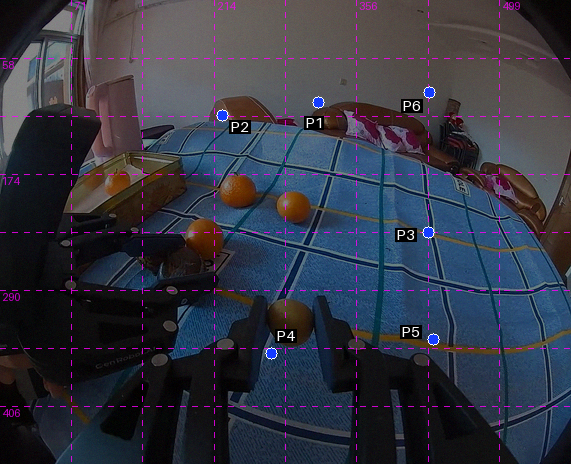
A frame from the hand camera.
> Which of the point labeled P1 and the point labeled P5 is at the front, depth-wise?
The point labeled P5
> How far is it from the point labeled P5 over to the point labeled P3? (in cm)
15.5 cm
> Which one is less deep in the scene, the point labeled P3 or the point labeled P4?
The point labeled P4
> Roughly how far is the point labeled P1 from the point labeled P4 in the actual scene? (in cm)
286.2 cm
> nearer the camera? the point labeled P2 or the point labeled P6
The point labeled P2
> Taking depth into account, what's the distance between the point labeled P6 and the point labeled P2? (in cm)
349.1 cm
